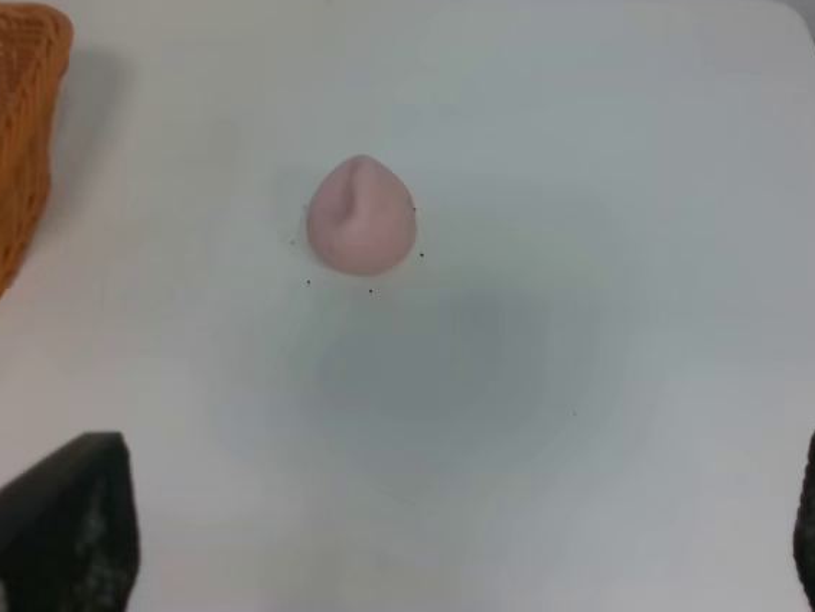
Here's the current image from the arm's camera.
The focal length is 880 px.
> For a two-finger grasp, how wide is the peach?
about 6.3 centimetres
